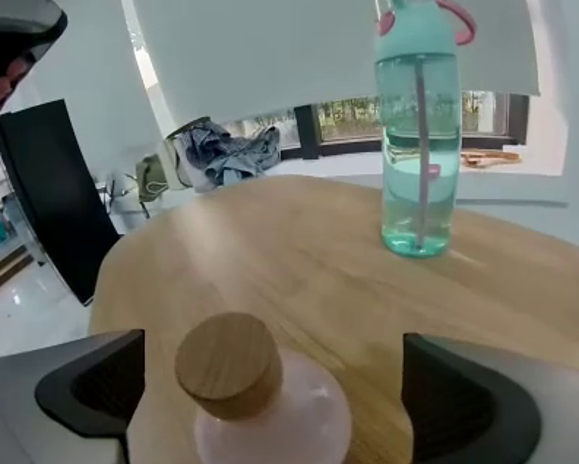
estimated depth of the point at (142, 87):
95 cm
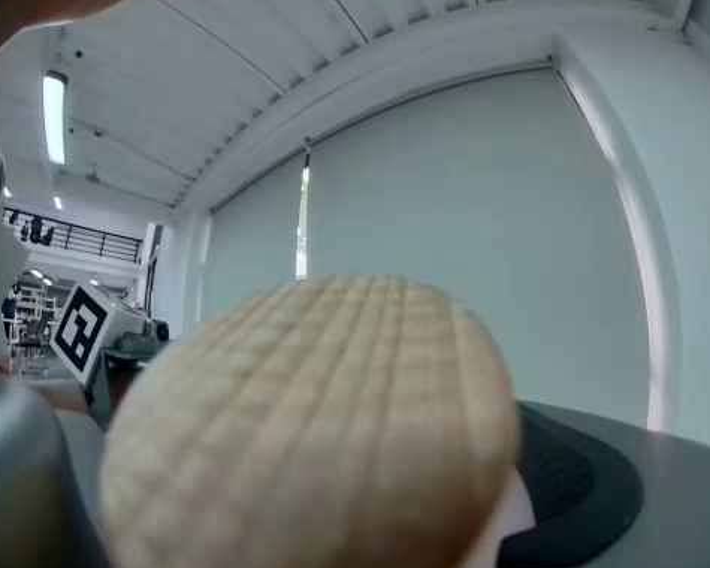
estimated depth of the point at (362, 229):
119 cm
